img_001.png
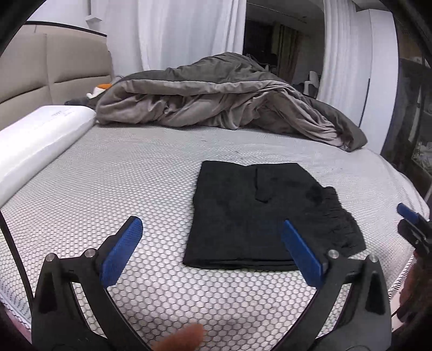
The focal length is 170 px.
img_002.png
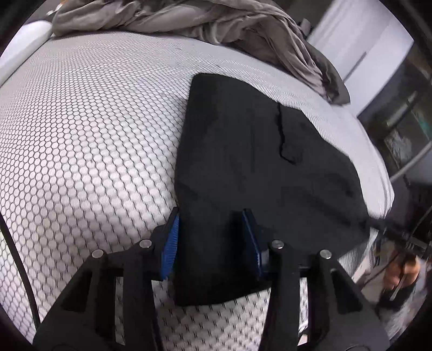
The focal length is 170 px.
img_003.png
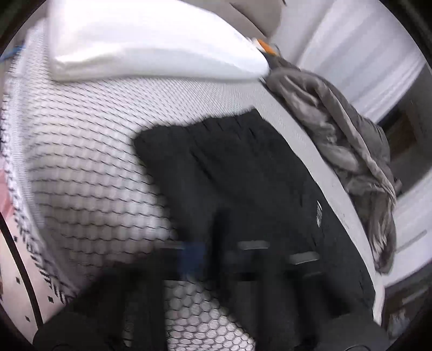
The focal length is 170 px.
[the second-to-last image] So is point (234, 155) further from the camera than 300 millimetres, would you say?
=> no
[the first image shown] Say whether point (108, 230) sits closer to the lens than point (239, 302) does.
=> no
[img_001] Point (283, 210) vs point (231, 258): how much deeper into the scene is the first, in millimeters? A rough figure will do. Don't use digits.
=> ninety-four millimetres
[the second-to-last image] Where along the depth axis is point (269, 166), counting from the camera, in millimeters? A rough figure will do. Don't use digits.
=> one hundred fifty-two millimetres
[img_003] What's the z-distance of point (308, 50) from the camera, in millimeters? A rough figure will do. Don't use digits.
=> one thousand four hundred thirty-six millimetres
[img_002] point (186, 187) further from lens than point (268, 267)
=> yes
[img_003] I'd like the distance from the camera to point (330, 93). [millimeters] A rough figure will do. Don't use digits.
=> five hundred twenty-three millimetres
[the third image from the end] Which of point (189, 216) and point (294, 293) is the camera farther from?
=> point (189, 216)
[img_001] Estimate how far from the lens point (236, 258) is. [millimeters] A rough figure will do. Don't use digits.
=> two hundred twenty-three millimetres
